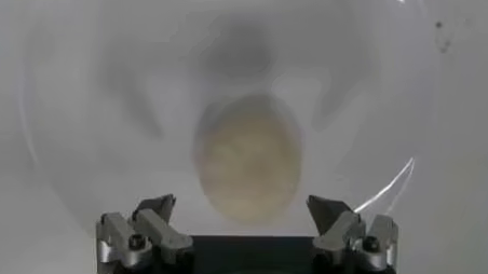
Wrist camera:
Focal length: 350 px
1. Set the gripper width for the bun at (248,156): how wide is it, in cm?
9.2 centimeters
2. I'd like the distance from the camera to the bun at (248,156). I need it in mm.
289 millimeters
